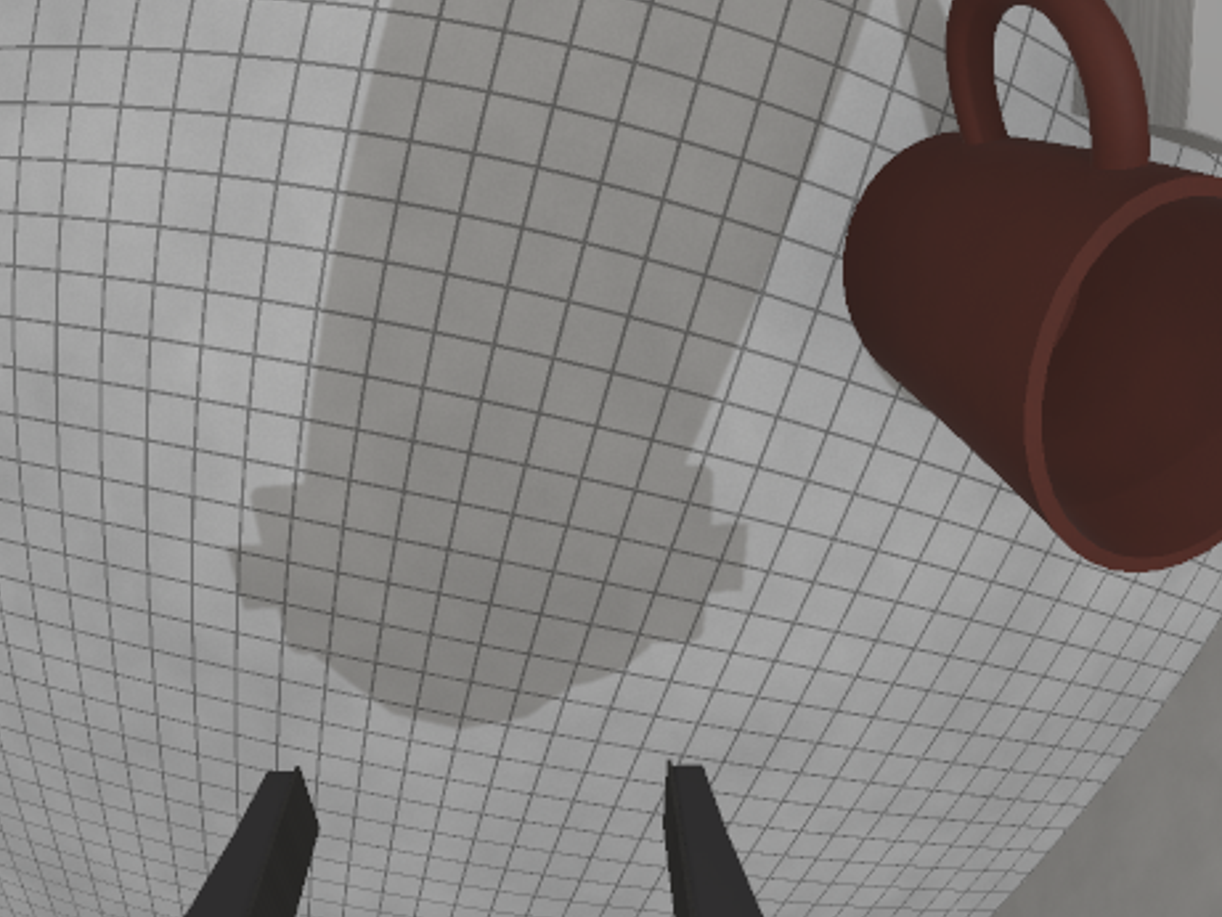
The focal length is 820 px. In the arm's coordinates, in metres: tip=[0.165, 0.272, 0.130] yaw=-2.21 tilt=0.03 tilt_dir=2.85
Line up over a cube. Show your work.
Cube: at (1218, 49)
Going straight down, the gripper lands at: (508, 505)
Offset right in the picture ≈ 0.146 m
Offset up in the picture ≈ 0.122 m
Picture right, in the arm's axes = (cos(yaw), sin(yaw)) = (cos(-2.21), sin(-2.21)) = (-0.597, -0.803)
Picture up, in the arm's axes = (-sin(yaw), cos(yaw)) = (0.803, -0.597)
Move = offset right * picture right + offset up * picture up = 0.146 * (-0.597, -0.803) + 0.122 * (0.803, -0.597) = (0.011, -0.190) m
New position = tip + move = (0.165, 0.272) + (0.011, -0.190) = (0.176, 0.082) m
Length of the move = sqrt(0.011^2 + (-0.190)^2) = 0.190 m
Lined up to begin with (within 0.02 m)? 0.190 >= 0.02, so no
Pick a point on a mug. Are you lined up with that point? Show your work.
Mug: at (1141, 337)
Going straight down, the gripper lands at: (508, 505)
Offset right in the picture ≈ 0.144 m
Offset up in the picture ≈ 0.056 m
Picture right, in the arm's axes = (cos(yaw), sin(yaw)) = (cos(-2.21), sin(-2.21)) = (-0.597, -0.803)
Picture up, in the arm's axes = (-sin(yaw), cos(yaw)) = (0.803, -0.597)
Move = offset right * picture right + offset up * picture up = 0.144 * (-0.597, -0.803) + 0.056 * (0.803, -0.597) = (-0.041, -0.149) m
New position = tip + move = (0.165, 0.272) + (-0.041, -0.149) = (0.124, 0.123) m
Length of the move = sqrt((-0.041)^2 + (-0.149)^2) = 0.155 m
Lined up (within 0.02 m)? 0.155 >= 0.02, so no
